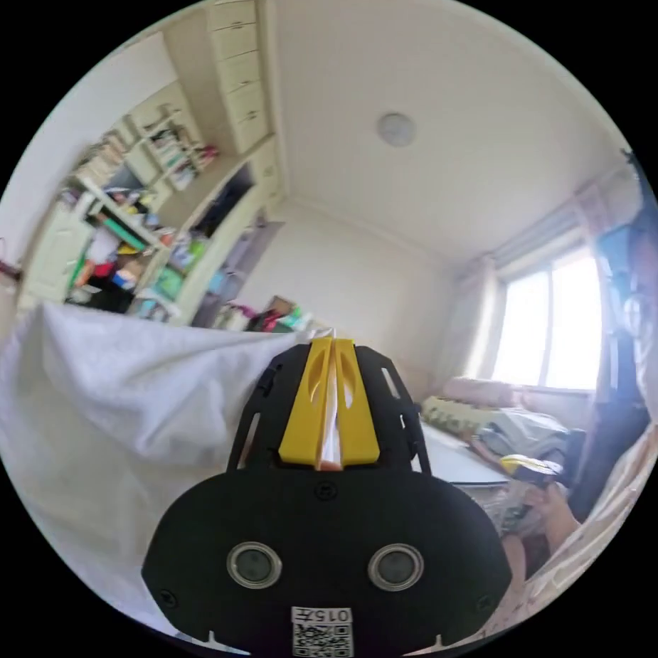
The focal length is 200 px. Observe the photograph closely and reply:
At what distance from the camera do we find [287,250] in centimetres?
445.0

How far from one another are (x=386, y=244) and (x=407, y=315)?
195.0 cm

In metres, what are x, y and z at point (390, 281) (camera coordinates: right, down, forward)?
(1.496, -1.160, 4.623)

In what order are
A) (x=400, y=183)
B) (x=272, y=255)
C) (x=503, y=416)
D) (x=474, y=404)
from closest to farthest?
(x=503, y=416)
(x=474, y=404)
(x=400, y=183)
(x=272, y=255)

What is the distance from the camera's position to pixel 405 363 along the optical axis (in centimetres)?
430.8

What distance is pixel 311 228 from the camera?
4.655 metres

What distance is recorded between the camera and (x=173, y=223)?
2.392 metres

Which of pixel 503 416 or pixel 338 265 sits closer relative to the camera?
pixel 503 416

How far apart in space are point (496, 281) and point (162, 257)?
21.445ft

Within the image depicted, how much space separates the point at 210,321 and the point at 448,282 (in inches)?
235.45

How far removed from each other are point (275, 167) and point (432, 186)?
3.441 metres

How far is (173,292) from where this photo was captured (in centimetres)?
279.6

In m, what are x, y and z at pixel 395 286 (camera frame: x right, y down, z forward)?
(1.616, -1.040, 4.613)

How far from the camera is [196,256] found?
9.839ft

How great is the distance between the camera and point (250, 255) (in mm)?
4289

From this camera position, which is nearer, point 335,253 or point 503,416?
point 503,416

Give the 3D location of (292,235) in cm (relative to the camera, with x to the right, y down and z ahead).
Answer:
(-89.2, -228.2, 455.4)

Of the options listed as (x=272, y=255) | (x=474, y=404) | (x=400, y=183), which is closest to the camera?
(x=474, y=404)

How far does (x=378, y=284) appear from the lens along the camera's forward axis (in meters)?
4.565

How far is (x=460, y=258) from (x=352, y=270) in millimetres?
2841

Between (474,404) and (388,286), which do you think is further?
(388,286)

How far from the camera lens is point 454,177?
8.387ft

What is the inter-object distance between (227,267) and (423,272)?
4.785 m
